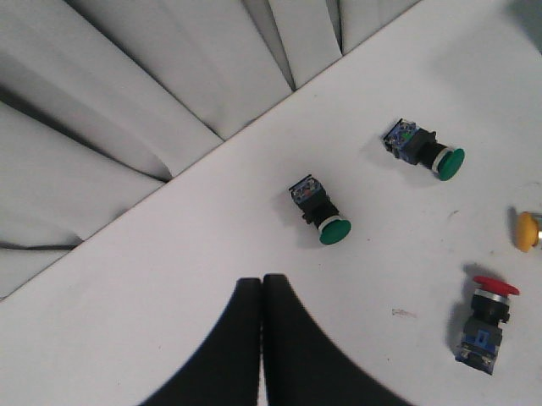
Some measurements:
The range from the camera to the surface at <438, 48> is 52.3 centimeters.
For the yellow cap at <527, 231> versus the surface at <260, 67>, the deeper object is the surface at <260, 67>.
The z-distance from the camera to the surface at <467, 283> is 41.2 centimeters.
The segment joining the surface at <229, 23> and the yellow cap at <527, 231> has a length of 34.0 centimeters.
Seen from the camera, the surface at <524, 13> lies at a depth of 50.0 centimeters.
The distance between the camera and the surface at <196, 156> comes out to 56.2 centimeters.
